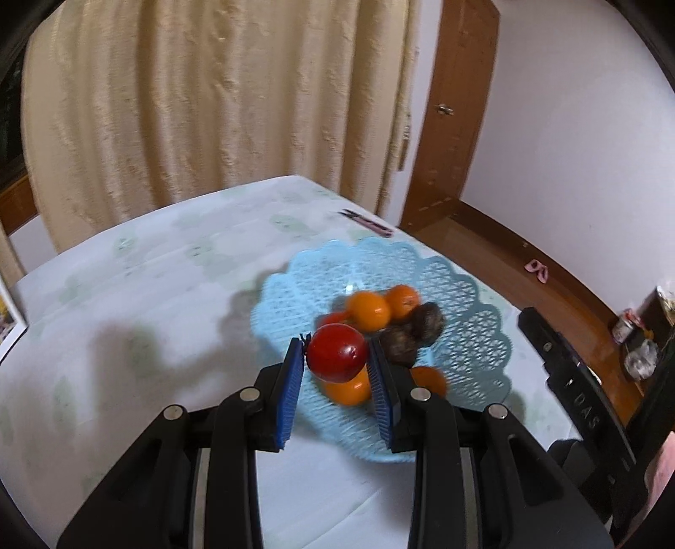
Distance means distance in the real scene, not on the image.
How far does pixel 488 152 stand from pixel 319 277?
7.554ft

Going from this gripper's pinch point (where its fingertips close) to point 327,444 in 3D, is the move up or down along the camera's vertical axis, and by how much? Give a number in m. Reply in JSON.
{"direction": "down", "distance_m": 0.088}

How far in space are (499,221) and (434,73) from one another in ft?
4.852

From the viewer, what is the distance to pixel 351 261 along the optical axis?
27.1 cm

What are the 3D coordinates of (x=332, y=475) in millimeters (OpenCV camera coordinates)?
(-1, 140, 146)

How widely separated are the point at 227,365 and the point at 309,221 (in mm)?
256

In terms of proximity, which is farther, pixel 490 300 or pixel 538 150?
pixel 538 150

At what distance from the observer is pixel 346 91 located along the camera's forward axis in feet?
2.089

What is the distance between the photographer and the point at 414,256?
26.9cm

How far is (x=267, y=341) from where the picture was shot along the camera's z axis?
17.7 cm

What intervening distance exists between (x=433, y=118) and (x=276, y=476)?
162.2cm

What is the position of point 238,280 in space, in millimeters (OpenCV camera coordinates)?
(-110, 2, 283)

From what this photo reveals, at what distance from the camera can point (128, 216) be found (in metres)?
0.431

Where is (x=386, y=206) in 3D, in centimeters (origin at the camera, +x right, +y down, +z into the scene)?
(22.0, -30.5, 105.5)

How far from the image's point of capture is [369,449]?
122mm

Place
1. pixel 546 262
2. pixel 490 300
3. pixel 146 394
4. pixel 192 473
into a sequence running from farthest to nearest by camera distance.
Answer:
pixel 546 262, pixel 490 300, pixel 146 394, pixel 192 473

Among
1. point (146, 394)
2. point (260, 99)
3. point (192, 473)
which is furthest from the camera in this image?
point (260, 99)

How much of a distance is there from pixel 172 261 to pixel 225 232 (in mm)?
90

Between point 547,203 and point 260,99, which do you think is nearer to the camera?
point 260,99

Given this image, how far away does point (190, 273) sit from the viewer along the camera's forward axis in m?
0.282

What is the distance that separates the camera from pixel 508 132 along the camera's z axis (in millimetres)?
1538

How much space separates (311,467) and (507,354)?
177mm

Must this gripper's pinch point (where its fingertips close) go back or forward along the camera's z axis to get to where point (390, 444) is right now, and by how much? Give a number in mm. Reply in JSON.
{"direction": "back", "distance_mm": 66}

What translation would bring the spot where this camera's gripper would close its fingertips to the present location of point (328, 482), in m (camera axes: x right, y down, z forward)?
(-0.004, 0.109, 0.011)

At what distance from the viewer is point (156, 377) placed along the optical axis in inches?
7.11

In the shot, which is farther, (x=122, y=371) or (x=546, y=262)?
(x=546, y=262)

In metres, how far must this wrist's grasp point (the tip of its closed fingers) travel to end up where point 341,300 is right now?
0.133
